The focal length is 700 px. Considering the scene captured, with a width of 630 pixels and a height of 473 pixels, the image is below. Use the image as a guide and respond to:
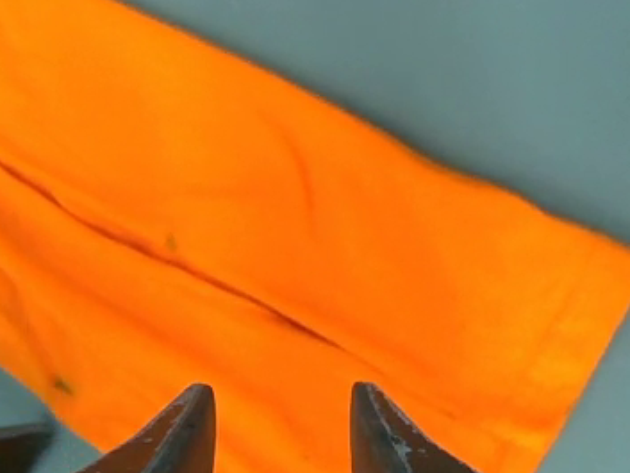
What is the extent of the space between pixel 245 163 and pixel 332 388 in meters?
0.106

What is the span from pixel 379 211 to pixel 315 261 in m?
0.036

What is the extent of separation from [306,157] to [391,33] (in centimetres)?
6.0

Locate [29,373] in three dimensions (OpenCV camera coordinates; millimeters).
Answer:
(-154, 74, 367)

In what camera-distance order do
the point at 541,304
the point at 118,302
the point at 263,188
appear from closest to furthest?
the point at 541,304, the point at 263,188, the point at 118,302

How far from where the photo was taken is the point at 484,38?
0.906 feet

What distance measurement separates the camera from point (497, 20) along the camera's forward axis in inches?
10.78

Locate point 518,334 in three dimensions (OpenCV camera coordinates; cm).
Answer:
(8.0, 3.9, 27.4)

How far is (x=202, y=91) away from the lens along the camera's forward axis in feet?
1.041

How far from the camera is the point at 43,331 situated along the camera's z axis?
361mm

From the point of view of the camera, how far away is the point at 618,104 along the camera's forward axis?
10.25 inches

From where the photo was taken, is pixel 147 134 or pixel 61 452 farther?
pixel 61 452

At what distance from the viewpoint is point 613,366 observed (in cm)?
26.6

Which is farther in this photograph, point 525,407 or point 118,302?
point 118,302

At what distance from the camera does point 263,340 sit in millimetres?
316

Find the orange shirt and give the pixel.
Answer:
(190, 209)

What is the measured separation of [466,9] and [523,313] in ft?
0.390

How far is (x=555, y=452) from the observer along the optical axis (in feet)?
0.903
